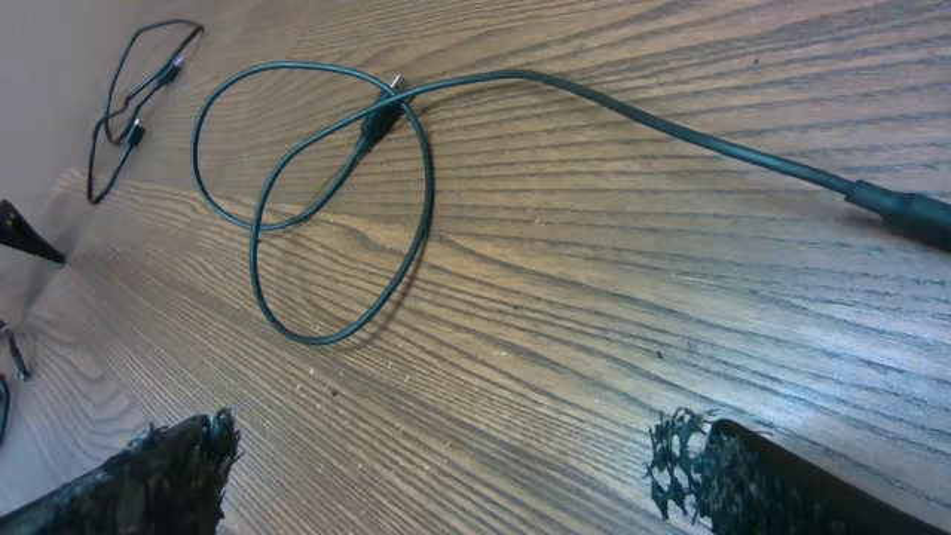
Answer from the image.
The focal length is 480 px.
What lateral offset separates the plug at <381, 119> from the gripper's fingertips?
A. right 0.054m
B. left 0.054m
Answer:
B. left 0.054m
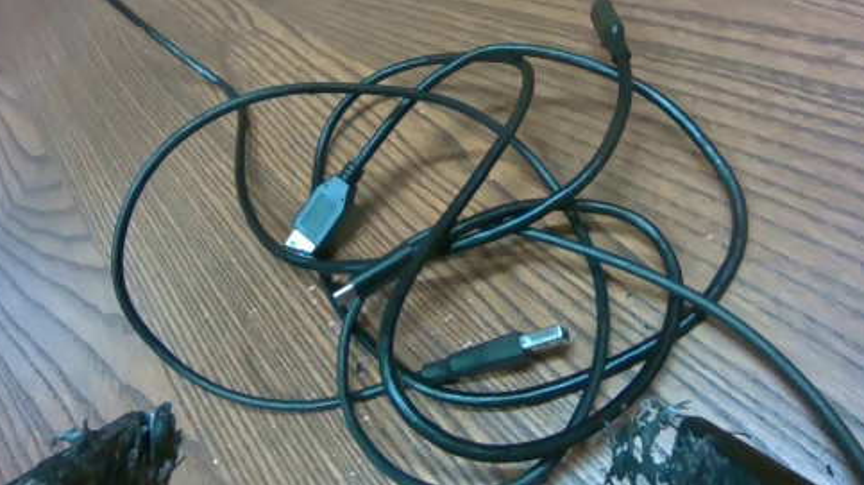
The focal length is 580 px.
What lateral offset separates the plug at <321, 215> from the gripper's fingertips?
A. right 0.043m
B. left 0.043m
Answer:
B. left 0.043m
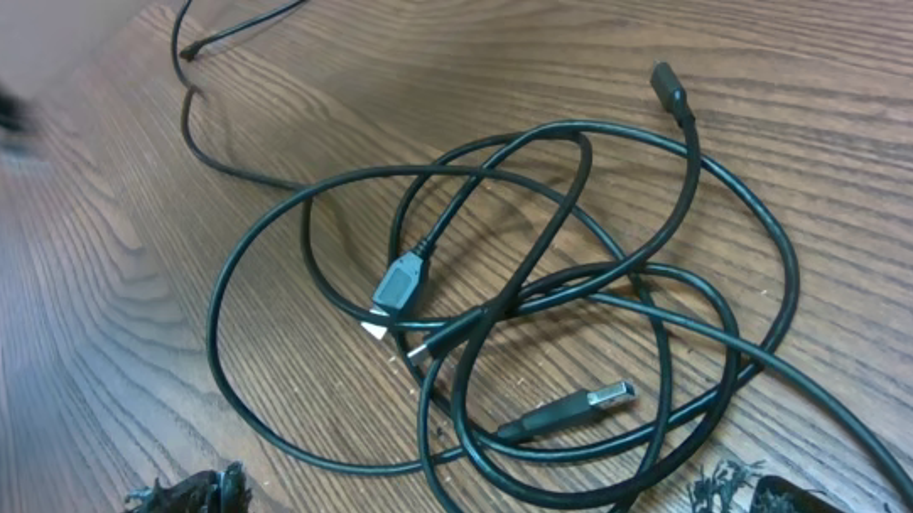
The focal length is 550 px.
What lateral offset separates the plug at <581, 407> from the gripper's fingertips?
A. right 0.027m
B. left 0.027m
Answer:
A. right 0.027m
